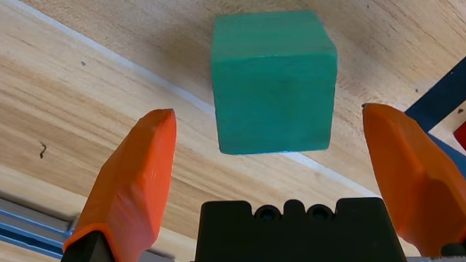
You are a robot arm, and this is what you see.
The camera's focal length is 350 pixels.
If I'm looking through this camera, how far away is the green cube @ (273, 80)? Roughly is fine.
The distance between the lens and the green cube @ (273, 80) is 11 cm.
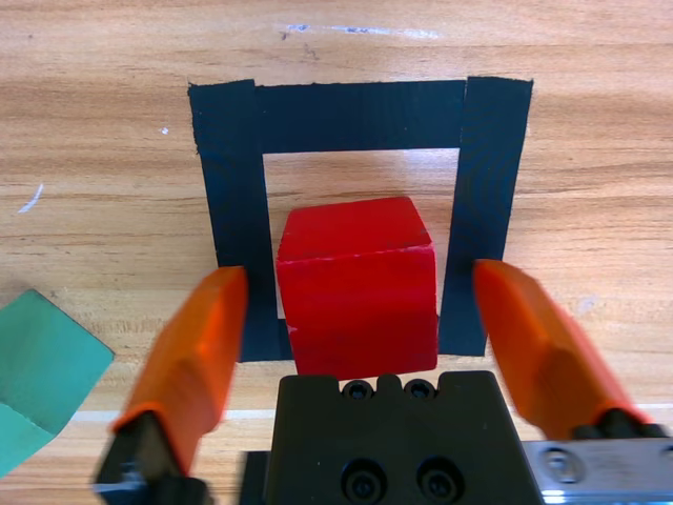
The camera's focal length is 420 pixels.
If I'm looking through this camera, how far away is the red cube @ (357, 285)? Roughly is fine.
The distance between the lens and the red cube @ (357, 285) is 10 cm.
